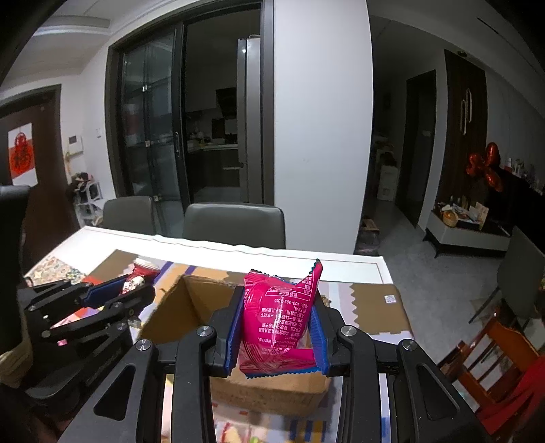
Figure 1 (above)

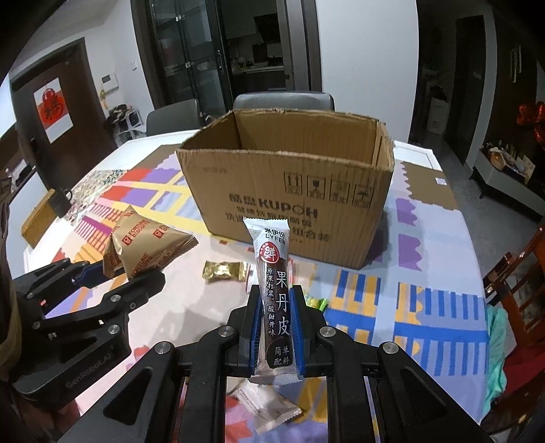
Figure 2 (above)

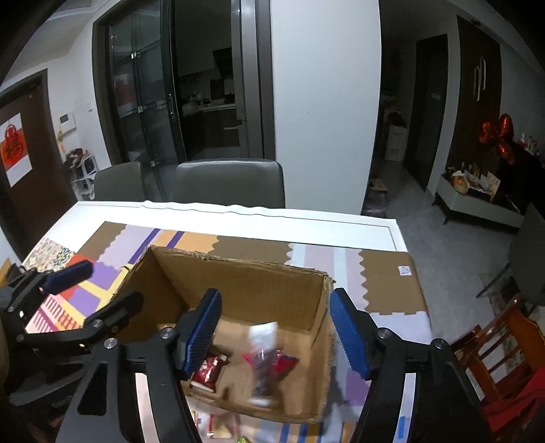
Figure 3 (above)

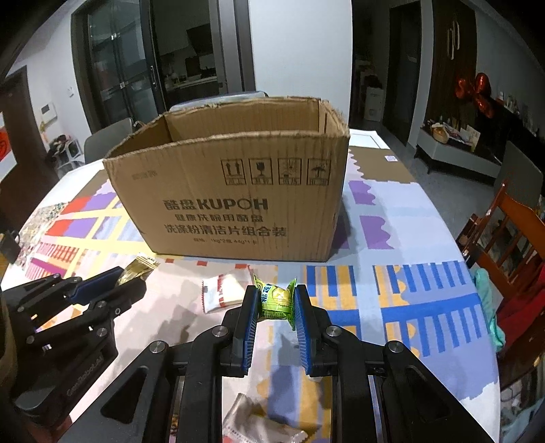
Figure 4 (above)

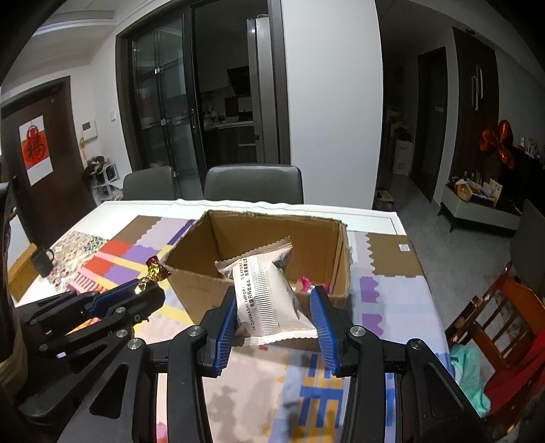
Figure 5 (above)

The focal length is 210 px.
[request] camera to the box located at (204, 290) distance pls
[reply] The depth is 24 cm.
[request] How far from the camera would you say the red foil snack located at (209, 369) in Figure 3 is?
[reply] I'd say 24 cm.
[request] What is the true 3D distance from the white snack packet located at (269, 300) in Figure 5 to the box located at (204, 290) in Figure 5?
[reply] 16 cm
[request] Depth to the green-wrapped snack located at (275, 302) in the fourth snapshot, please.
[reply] About 11 cm.
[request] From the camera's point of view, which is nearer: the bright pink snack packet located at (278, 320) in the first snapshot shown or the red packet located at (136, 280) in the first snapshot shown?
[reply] It looks like the bright pink snack packet is nearer.
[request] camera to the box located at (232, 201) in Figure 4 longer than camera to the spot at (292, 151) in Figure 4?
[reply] Yes.
